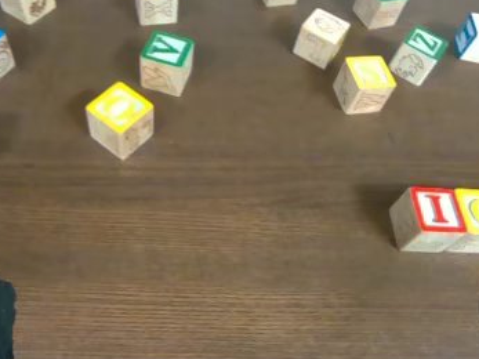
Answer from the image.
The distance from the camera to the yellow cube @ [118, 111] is 27.5 cm.
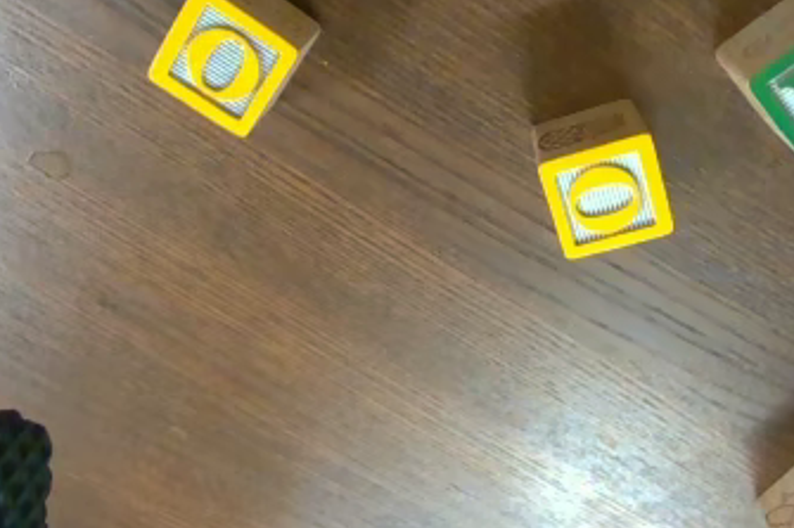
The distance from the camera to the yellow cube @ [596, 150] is 19.9 cm.
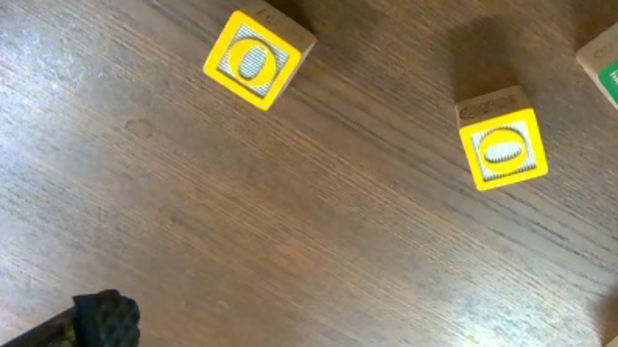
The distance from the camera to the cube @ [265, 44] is 19.4 cm.
